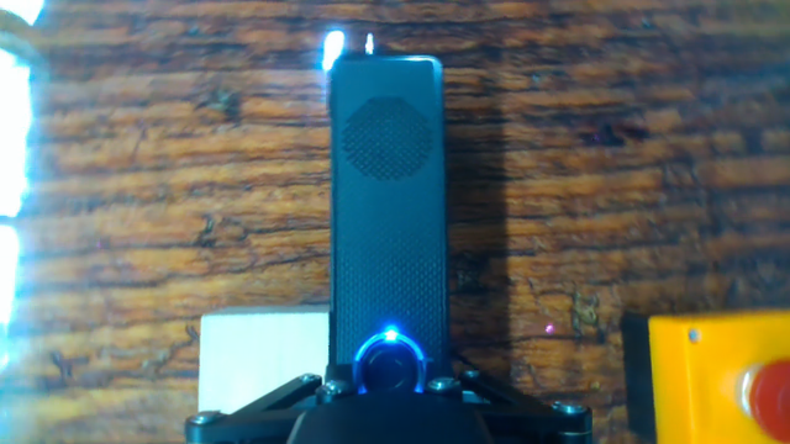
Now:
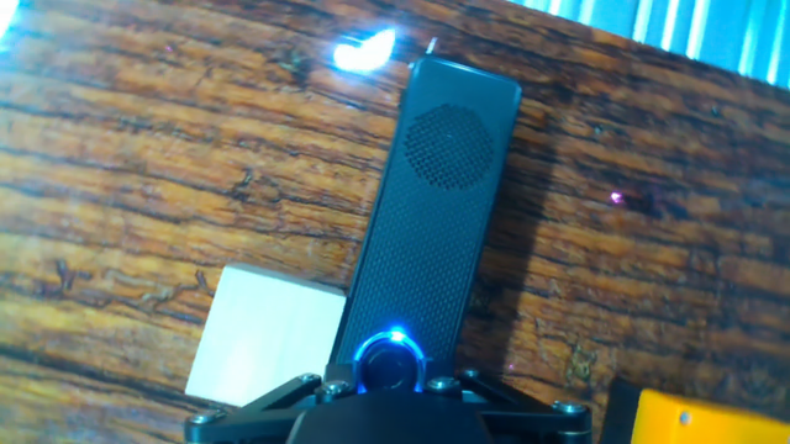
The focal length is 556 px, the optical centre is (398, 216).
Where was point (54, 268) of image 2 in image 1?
[51, 361]
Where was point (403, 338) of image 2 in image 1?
[397, 336]
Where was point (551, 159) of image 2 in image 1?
[499, 120]
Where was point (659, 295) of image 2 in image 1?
[644, 220]
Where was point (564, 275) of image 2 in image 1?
[544, 229]
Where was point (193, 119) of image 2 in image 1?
[141, 182]
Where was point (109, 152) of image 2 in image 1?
[71, 237]
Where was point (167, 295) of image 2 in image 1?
[164, 357]
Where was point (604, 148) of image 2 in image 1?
[547, 94]
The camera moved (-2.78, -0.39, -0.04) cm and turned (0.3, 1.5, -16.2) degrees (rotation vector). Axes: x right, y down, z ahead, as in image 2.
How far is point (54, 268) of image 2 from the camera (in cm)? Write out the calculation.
In image 1: (51, 361)
Lens distortion: small
With the camera's turn undone = (51, 361) rotated by (-0.3, -1.5, 16.2) degrees = (2, 260)
Parallax in x = 2 - 54 = -52 px
Pixels from centre = 2 - 398 = -396 px
Depth = (focal length * move right - pixels from centre * move ahead) / parallax = (556 * (-2.78) - (-396) * (-0.04)) / (-52) = (-1545.68 - 15.84) / (-52) = -1561.52 / (-52) = 30.0 cm
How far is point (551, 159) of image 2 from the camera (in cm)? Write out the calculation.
In image 1: (499, 120)
Lens distortion: small
With the camera's turn undone = (499, 120) rotated by (-0.3, -1.5, 16.2) degrees = (506, 153)
Parallax in x = 506 - 551 = -45 px
Pixels from centre = 506 - 398 = 108 px
Depth = (focal length * move right - pixels from centre * move ahead) / parallax = (556 * (-2.78) - 108 * (-0.04)) / (-45) = (-1545.68 - (-4.32)) / (-45) = -1541.36 / (-45) = 34.3 cm
